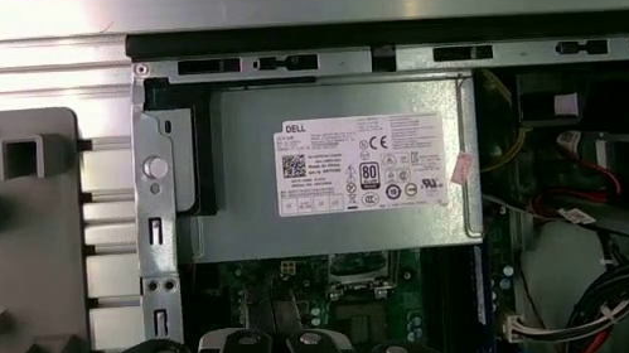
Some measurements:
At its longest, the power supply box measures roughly 120 mm.
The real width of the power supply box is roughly 77 mm.
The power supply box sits 225 mm from the camera.
